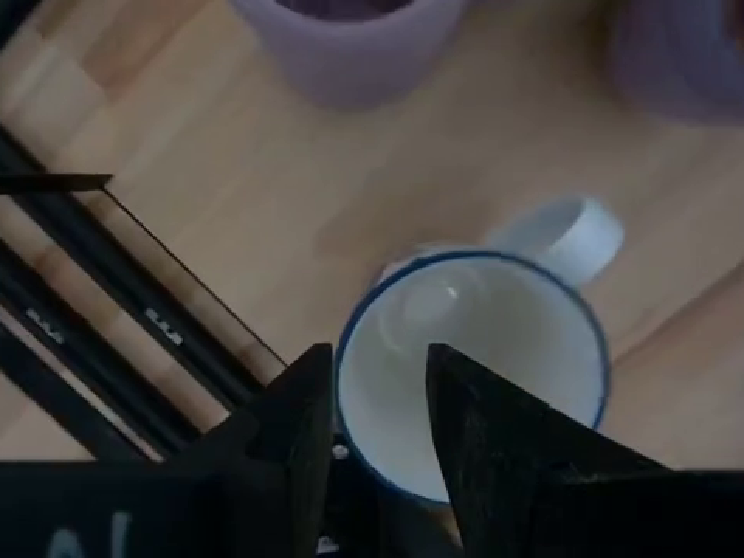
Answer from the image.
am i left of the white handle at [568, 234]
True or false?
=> True
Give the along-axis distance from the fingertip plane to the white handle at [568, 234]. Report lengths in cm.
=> 5.4 centimeters
